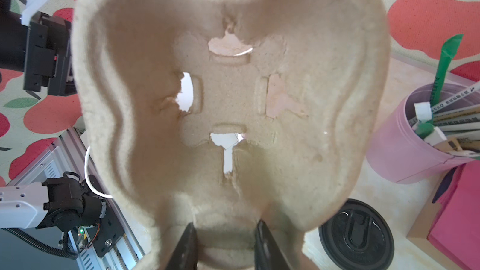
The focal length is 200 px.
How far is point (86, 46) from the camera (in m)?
0.062
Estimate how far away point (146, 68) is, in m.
0.079
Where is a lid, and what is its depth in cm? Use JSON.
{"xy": [356, 239], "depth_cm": 26.5}
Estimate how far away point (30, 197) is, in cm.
36.7
